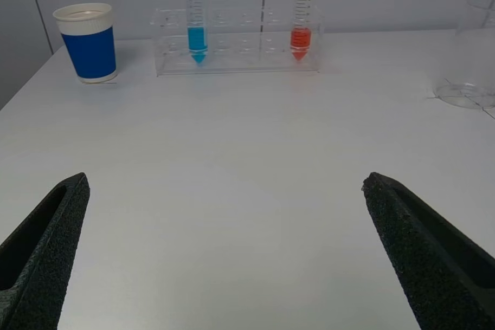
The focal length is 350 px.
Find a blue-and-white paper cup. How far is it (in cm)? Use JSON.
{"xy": [84, 19], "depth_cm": 45.0}
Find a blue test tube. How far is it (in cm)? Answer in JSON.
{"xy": [197, 31], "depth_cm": 49.4}
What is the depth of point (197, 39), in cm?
50.1
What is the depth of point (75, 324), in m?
0.226
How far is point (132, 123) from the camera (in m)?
0.418
